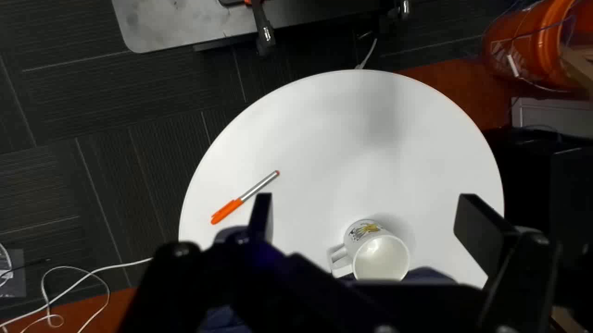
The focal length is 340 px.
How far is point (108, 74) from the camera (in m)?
1.15
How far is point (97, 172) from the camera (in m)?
1.22
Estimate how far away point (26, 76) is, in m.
1.11
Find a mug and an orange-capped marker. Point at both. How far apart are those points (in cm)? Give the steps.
Mug: pixel (371, 255), depth ≈ 58.2 cm
Orange-capped marker: pixel (231, 206), depth ≈ 56.1 cm
Offset across the image ≈ 25.1 cm
Depth offset = 58.2 - 56.1 = 2.1 cm
Total distance = sqrt(offset across the image^2 + depth offset^2) = sqrt(25.1^2 + 2.1^2) = 25.2 cm
